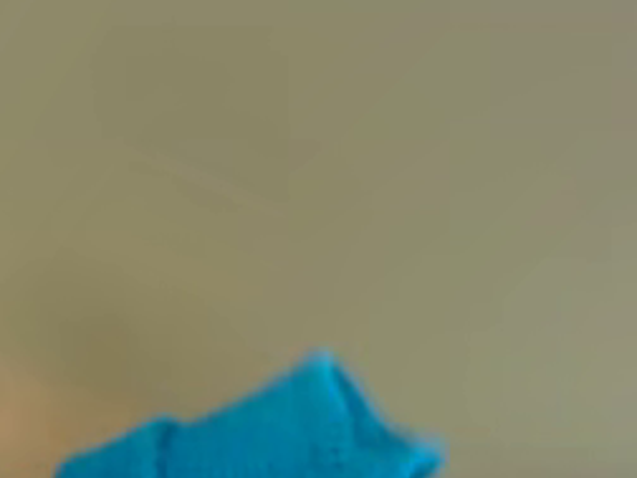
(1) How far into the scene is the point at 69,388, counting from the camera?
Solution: From where the picture was taken, the point at 69,388 is about 56 cm away.
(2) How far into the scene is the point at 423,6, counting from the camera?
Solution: From where the picture was taken, the point at 423,6 is about 37 cm away.
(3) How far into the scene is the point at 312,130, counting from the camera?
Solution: From where the picture was taken, the point at 312,130 is about 42 cm away.
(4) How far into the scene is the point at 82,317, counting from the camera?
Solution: From where the picture was taken, the point at 82,317 is about 51 cm away.
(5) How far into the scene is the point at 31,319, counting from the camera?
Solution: From where the picture was taken, the point at 31,319 is about 51 cm away.
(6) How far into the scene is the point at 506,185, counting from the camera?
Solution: From where the picture was taken, the point at 506,185 is about 45 cm away.
